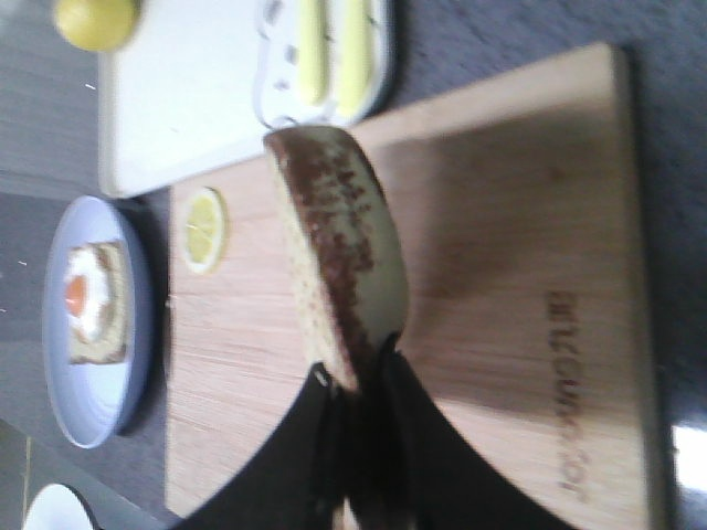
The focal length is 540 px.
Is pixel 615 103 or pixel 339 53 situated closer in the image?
pixel 615 103

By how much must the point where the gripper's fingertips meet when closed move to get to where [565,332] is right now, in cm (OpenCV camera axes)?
(7.4, -0.3, 7.9)

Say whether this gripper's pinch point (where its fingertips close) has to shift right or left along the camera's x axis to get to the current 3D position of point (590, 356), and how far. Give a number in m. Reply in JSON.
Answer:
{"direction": "right", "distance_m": 0.080}

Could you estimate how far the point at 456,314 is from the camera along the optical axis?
0.23m

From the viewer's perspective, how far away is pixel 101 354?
0.48m

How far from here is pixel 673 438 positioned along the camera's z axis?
0.602ft

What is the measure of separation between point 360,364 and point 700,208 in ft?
0.48

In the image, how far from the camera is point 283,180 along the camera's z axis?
108 mm

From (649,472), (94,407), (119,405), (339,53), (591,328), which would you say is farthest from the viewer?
(94,407)

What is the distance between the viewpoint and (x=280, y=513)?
64mm

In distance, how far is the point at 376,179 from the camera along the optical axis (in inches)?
4.57

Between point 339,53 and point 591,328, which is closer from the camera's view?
point 591,328

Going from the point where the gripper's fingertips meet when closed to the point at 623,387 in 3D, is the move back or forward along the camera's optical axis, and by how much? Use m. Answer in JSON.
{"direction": "forward", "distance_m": 0.064}

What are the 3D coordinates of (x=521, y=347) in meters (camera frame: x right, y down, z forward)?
(0.065, 0.036, 0.207)

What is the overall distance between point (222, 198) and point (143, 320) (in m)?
0.14

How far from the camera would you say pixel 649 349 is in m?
0.18

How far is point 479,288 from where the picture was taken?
0.729 ft

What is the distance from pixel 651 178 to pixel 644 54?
0.149 feet

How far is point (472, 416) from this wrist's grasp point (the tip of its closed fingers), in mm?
118

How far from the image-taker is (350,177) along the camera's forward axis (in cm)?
11.0

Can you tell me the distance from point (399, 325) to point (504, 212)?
125 mm

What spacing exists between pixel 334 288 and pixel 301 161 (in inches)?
1.08

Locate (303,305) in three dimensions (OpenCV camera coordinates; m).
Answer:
(-0.012, 0.013, 0.136)

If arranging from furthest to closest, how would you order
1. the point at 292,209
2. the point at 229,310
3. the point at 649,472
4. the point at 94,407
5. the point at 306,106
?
1. the point at 94,407
2. the point at 229,310
3. the point at 306,106
4. the point at 649,472
5. the point at 292,209

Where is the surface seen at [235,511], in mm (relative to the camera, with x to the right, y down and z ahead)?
(-13, 30, 64)

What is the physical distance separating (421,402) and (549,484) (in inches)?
5.15

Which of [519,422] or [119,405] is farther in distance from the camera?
[119,405]
